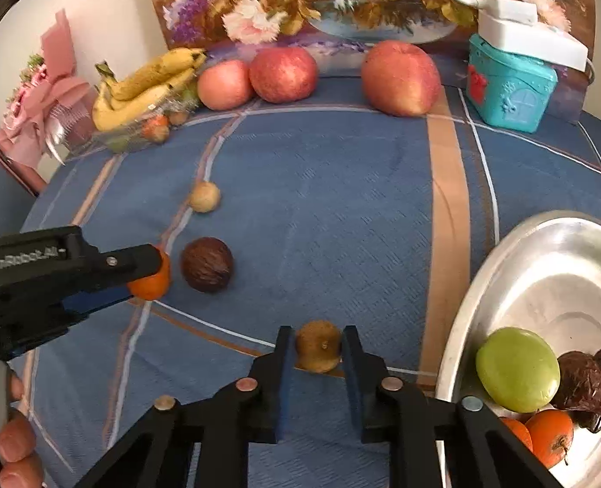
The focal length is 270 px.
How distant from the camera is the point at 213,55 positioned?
0.295 meters

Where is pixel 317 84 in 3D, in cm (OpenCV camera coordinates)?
(1.8, -19.5, 28.4)

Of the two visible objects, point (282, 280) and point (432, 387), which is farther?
point (282, 280)

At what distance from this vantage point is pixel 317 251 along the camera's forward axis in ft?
0.542

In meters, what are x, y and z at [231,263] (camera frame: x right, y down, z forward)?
(-0.042, 0.011, 0.159)

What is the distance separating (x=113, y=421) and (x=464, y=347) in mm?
240

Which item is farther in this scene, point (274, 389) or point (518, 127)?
point (518, 127)

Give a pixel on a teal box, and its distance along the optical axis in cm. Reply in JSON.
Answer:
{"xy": [511, 85], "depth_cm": 14.9}

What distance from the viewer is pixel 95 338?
174 millimetres

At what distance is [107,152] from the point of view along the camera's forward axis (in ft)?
1.184

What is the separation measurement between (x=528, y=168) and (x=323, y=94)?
221 mm

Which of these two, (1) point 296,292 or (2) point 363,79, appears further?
(2) point 363,79

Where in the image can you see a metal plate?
(577, 288)

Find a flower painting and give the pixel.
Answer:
(316, 1)

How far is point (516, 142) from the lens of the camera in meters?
0.177

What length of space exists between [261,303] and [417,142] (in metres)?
0.171

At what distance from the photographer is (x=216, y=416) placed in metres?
0.059

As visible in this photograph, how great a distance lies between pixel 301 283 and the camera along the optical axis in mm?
157

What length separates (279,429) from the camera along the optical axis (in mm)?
63

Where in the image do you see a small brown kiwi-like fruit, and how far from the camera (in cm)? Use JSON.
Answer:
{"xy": [318, 349], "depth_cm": 11.4}

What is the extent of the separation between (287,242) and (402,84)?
0.535ft
